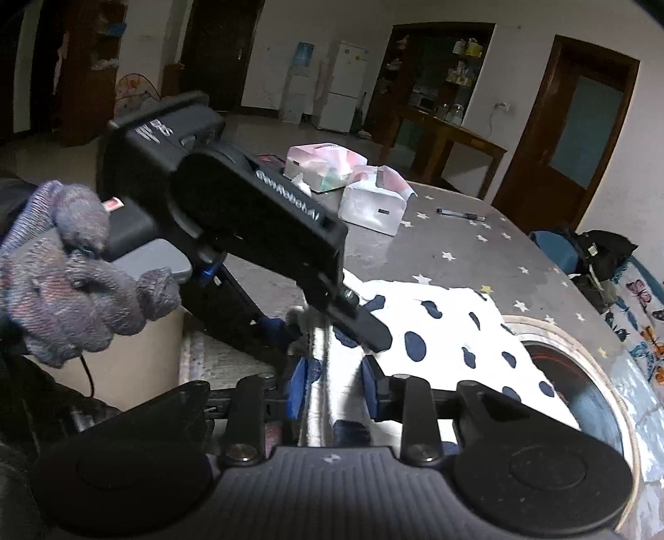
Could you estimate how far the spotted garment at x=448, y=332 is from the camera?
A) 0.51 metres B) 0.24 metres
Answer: B
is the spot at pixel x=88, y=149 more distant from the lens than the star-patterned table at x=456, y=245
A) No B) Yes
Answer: B
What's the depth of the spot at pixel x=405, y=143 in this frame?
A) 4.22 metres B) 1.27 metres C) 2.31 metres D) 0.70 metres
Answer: A
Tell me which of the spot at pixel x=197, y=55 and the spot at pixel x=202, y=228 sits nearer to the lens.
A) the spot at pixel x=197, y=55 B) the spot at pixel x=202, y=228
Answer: B
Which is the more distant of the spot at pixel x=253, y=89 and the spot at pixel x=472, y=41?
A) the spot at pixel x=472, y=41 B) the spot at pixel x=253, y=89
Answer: B
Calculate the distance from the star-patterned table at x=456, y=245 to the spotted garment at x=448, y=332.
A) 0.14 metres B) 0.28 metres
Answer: B
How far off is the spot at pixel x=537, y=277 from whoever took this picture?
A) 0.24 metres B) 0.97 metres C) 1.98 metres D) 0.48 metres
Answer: D
